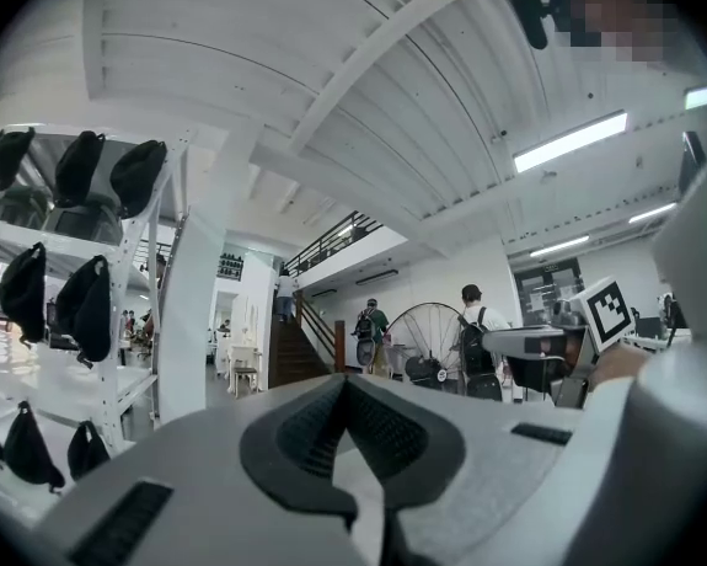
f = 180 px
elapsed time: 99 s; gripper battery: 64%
Would you say the point at 488,149 is behind the staircase near 298,351, depth-wise, from the camera's view? (Y/N)
N.

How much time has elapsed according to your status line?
The elapsed time is 99 s.

In terms of depth, which comes first from the camera: the point at 228,382 or the point at 293,160?
The point at 293,160.

Distance of the point at 433,150 from the lens (centimetres)? Round it. Spell it out.
One hundred fifty-two centimetres.

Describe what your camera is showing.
Past the dark gripper jaws there is a bright, white-ceilinged room with a shelf of black bags on the left, a staircase, a large spoked wheel and a few people.

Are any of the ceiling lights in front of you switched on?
Yes, there are lit ceiling lights on the right.

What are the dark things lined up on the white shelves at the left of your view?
Black pouch-like bags

